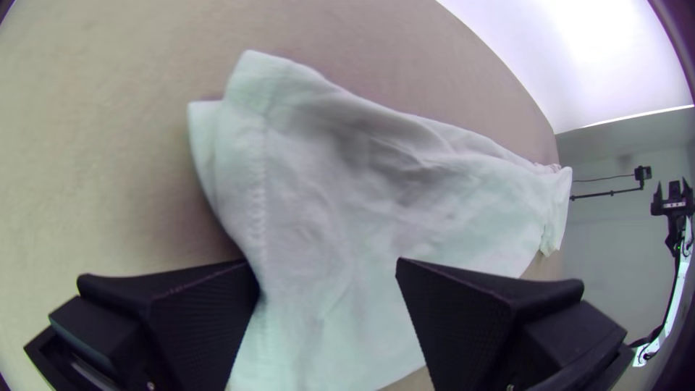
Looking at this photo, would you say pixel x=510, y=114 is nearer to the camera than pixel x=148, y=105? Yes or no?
No
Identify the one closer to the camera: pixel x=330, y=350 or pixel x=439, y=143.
Pixel x=330, y=350
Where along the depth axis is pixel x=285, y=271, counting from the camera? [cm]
10.7 centimeters
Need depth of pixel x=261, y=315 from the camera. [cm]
10.1 centimeters
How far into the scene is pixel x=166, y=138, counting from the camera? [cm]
9.5 centimeters
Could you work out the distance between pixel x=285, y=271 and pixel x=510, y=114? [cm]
39.5 centimeters
